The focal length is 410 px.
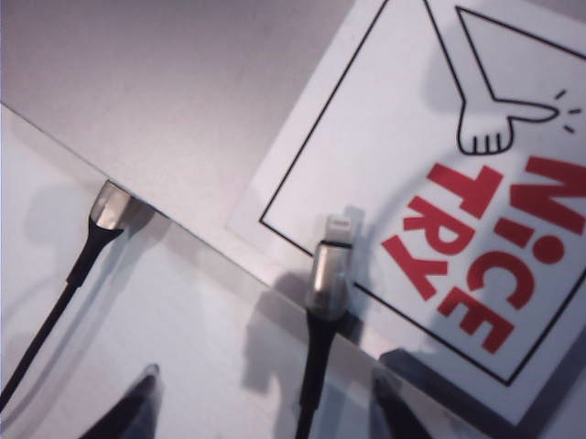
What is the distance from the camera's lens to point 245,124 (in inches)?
4.90

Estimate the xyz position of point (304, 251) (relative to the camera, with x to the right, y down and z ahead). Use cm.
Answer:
(0.1, 0.9, 11.6)

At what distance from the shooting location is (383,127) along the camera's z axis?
0.369 feet

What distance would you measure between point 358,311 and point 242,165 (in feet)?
0.177

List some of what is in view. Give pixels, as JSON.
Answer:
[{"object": "charging cable", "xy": [328, 274]}]

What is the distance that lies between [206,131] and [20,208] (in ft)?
0.330

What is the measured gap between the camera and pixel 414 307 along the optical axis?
10.6 cm

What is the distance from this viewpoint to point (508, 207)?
102 millimetres

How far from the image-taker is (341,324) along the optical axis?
111mm

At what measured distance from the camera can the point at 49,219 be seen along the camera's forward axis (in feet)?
0.552

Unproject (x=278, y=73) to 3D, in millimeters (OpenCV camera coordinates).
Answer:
(-6, -43, 123)

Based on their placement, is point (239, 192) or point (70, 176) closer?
point (239, 192)

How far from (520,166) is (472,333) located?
4.2 cm

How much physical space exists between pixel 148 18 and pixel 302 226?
0.088 meters

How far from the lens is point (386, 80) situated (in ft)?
0.371

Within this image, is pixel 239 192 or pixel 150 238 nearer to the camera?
pixel 239 192

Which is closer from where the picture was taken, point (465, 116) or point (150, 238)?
point (465, 116)

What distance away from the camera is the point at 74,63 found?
0.478ft
